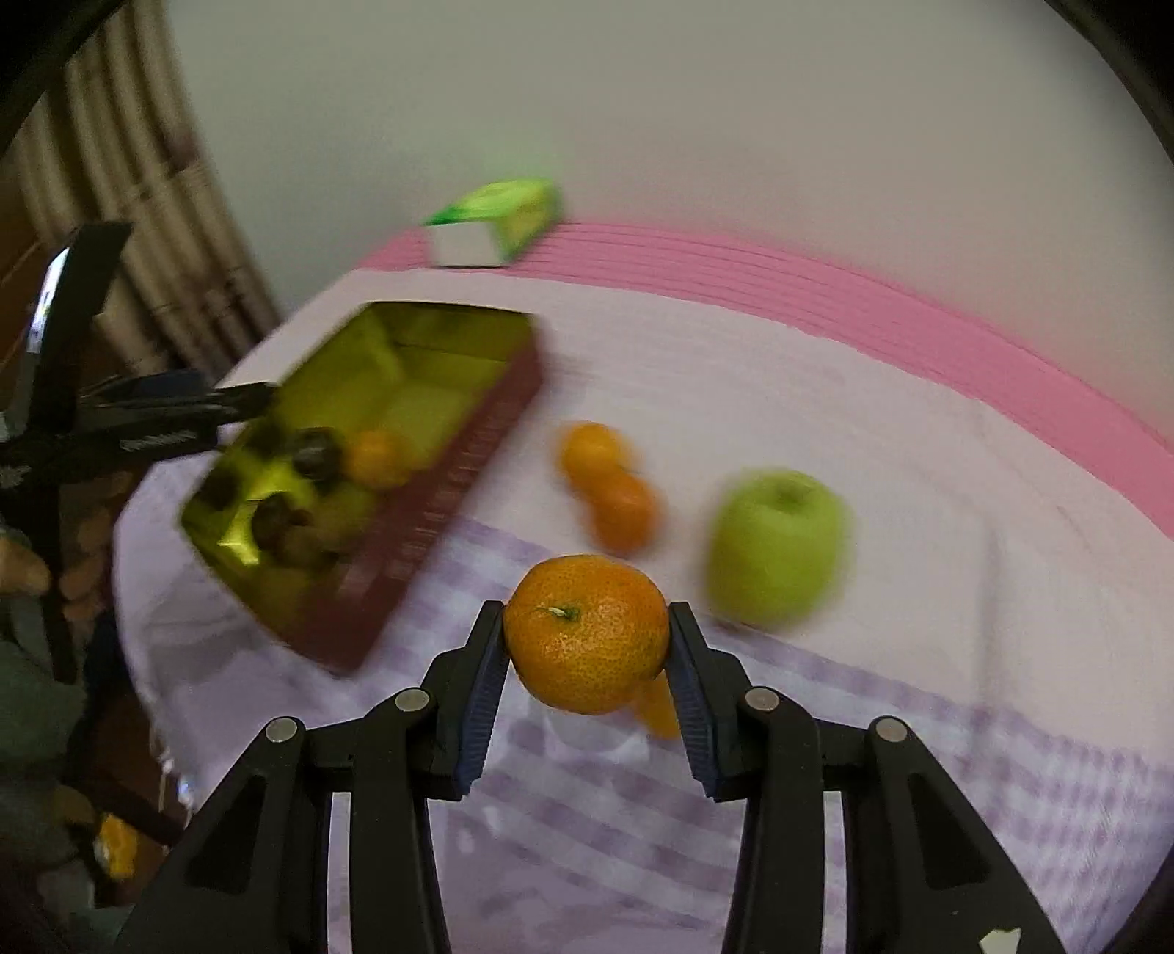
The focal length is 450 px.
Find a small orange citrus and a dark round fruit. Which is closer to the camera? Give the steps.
Small orange citrus: at (585, 621), depth ~ 10.0 cm
Dark round fruit: at (315, 459), depth ~ 26.0 cm
Comparison: 10.0 < 26.0
Answer: small orange citrus
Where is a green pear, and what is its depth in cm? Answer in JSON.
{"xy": [780, 528], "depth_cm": 15.5}
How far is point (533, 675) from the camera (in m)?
0.100
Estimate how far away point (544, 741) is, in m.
0.173
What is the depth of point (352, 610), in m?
0.186
